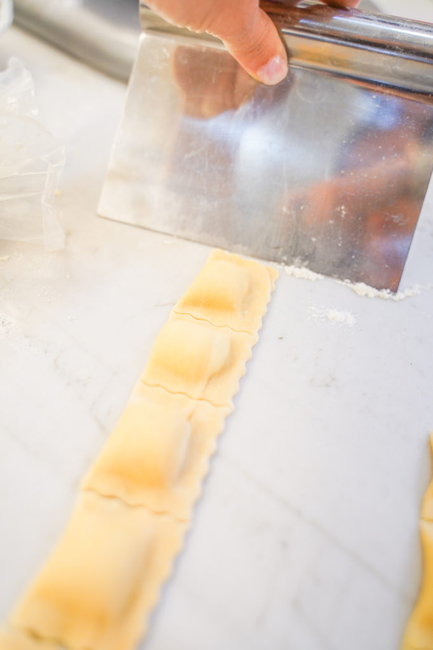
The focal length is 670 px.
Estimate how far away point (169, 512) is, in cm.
25.5
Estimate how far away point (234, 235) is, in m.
0.344
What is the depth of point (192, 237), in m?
0.348
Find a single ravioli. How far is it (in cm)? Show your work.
Position in the image: (159, 451)
Edges: (118, 496), (204, 402)
Size in the image = sqrt((204 - 118)**2 + (496 - 402)**2) = 127 px
True size ~ 5.0 cm
Depth = focal length * true size / size in the image = 670 * 5.0 / 127 = 26.4 cm
